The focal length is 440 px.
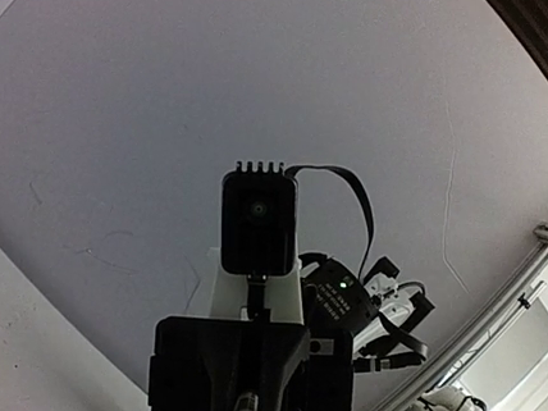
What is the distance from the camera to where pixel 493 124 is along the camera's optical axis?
28.78 inches

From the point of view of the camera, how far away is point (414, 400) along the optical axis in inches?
29.14

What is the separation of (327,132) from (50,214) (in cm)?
50.1

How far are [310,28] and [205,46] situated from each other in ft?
0.59

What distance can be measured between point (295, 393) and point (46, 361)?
0.52m

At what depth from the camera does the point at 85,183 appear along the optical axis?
701 mm

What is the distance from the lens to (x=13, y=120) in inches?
26.83

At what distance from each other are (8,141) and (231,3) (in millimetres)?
468

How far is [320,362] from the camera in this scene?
8.31 inches

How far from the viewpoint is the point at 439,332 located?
0.76m

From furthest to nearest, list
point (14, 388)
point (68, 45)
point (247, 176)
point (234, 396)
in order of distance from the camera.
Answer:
point (68, 45), point (14, 388), point (247, 176), point (234, 396)

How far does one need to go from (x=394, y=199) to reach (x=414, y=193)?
0.121 feet

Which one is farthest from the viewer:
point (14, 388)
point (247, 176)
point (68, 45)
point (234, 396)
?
point (68, 45)

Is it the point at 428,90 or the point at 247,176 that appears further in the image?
the point at 428,90

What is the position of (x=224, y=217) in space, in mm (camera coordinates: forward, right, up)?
(206, -23, -5)

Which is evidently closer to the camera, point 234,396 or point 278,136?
point 234,396

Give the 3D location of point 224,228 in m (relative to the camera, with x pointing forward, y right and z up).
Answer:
(0.206, -0.023, -0.011)

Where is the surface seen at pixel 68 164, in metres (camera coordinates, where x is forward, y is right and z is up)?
(0.696, -0.355, 0.073)

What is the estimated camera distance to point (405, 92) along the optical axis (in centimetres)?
71.8

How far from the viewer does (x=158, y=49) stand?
0.69 metres

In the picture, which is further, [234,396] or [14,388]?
[14,388]

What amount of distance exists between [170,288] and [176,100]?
0.32 m

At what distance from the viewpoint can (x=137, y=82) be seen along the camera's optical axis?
692mm
